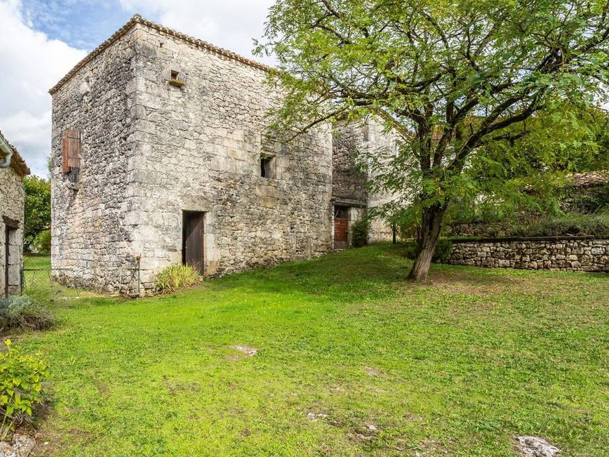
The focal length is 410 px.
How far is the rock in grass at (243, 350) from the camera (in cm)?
512.9
